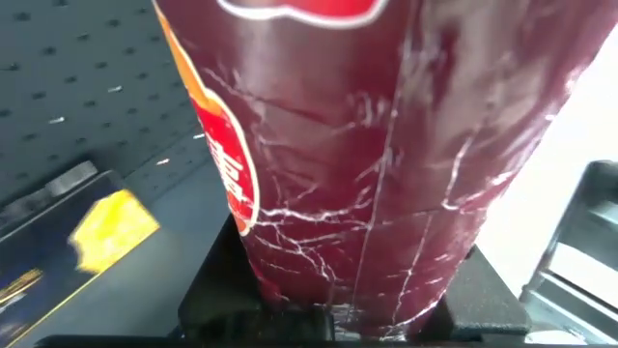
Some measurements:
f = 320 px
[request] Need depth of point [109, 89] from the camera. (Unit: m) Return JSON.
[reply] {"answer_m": 0.265}
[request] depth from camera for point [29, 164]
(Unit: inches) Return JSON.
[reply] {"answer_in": 9.8}
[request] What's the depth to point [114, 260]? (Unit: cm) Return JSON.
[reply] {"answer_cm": 31.6}
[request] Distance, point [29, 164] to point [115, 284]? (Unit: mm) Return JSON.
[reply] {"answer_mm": 137}
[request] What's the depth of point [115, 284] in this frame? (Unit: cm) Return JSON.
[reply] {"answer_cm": 31.5}
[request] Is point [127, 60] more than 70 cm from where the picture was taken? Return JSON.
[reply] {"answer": false}
